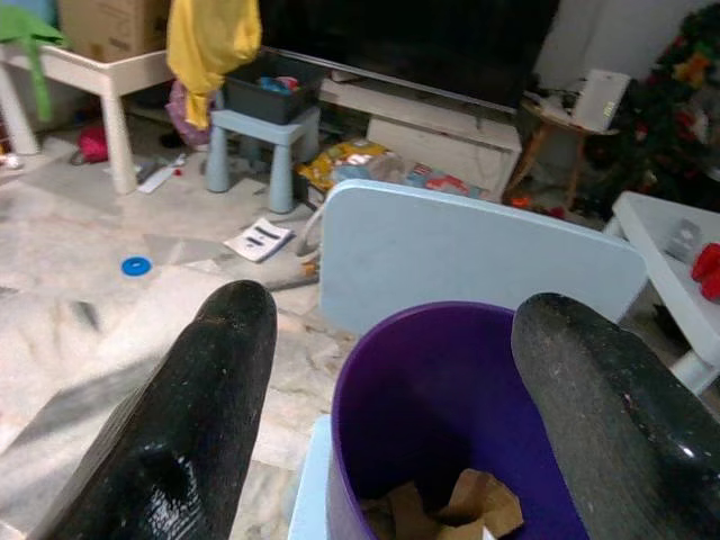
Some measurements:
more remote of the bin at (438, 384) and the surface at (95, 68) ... The surface at (95, 68)
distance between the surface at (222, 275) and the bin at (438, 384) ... 37.0 inches
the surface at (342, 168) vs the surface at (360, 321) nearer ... The surface at (360, 321)
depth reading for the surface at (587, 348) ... 3.0 inches
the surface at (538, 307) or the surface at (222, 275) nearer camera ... The surface at (538, 307)
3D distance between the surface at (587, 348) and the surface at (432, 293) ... 18.7 inches
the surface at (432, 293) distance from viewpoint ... 21.6 inches
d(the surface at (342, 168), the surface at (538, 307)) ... 44.5 inches
